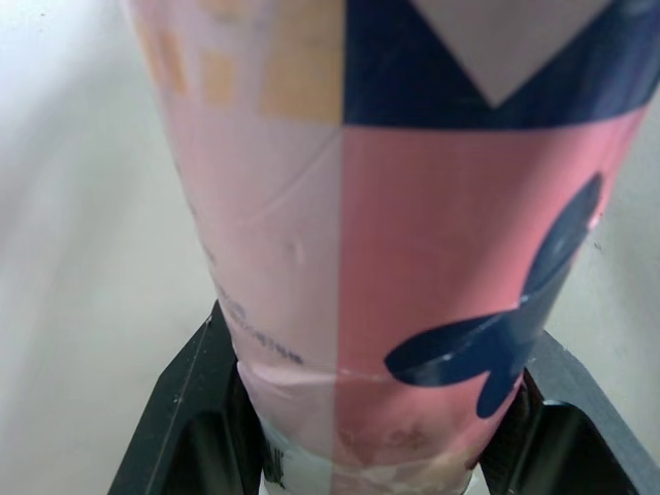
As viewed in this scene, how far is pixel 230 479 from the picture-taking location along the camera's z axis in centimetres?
6.2

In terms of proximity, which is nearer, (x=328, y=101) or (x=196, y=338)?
(x=328, y=101)

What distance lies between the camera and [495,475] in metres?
0.066

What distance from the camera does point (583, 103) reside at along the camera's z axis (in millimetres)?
37

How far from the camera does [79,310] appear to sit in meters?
0.133

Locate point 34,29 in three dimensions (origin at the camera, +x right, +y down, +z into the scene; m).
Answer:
(-0.139, -0.103, 0.190)

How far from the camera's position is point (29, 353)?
128 mm

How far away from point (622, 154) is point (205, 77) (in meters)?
0.057

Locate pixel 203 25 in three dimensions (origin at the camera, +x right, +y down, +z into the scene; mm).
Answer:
(-11, -20, 35)

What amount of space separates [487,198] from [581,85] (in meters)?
0.013

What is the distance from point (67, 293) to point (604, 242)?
0.601ft

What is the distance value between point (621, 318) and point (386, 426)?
0.365 feet

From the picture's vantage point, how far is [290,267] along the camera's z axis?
0.143ft

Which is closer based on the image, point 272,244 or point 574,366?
point 272,244

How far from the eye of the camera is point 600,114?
0.128ft

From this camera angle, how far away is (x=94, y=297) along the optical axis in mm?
135

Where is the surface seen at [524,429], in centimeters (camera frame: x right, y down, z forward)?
(2.9, 2.7, 6.1)

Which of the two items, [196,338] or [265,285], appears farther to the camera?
[196,338]

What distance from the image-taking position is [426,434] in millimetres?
53

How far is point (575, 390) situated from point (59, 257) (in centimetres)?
15.7
